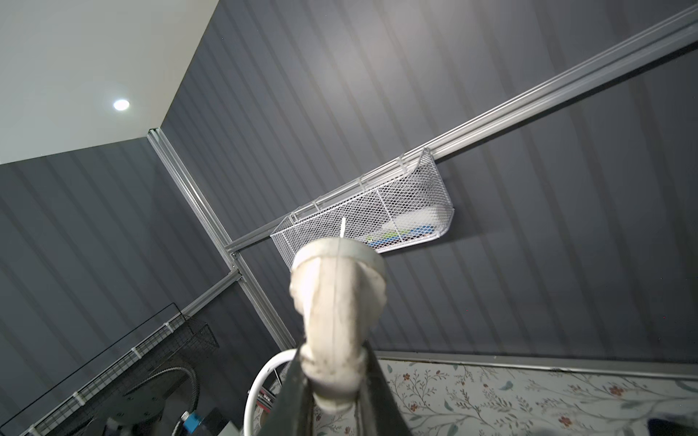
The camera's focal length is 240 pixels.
depth of the point at (342, 346): 0.068 m
depth of the point at (491, 278): 0.490 m
depth of the point at (615, 215): 0.357 m
depth of the point at (465, 50): 0.370 m
depth of the point at (52, 204): 0.640 m
depth of the point at (501, 127): 0.369 m
the point at (182, 43) distance from lens: 0.604 m
